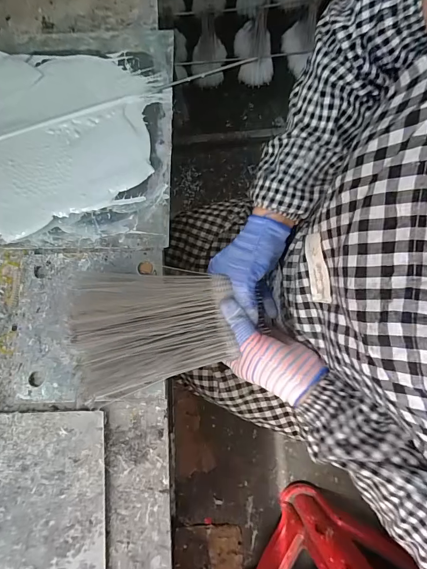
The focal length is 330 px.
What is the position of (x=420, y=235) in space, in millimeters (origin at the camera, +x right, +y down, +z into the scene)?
(127, -30, 224)

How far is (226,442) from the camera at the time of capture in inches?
40.84

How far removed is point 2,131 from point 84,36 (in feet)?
0.652

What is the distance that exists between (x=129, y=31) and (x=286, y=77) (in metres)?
0.850

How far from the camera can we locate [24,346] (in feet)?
1.274

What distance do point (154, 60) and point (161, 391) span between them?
480 millimetres

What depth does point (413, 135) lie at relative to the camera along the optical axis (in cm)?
21.5

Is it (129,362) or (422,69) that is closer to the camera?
(422,69)

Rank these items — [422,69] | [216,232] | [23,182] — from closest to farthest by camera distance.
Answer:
[422,69]
[23,182]
[216,232]

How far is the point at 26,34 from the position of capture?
18.71 inches

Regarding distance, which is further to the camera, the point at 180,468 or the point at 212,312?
the point at 180,468

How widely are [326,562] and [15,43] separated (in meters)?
1.161

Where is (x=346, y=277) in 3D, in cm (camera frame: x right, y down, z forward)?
(9.5, -0.5, 25.6)

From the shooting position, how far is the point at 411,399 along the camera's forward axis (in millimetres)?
219

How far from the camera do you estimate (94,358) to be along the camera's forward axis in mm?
360

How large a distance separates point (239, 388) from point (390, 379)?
0.273 m

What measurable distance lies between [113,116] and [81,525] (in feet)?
1.750

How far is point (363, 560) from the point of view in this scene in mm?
742

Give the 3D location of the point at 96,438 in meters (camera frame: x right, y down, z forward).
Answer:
(-0.146, 0.187, 0.373)

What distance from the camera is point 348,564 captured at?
0.697 metres

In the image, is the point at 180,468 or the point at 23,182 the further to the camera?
the point at 180,468

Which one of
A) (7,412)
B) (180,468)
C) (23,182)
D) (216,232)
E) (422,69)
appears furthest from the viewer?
(180,468)

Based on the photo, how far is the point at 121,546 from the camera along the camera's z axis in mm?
359
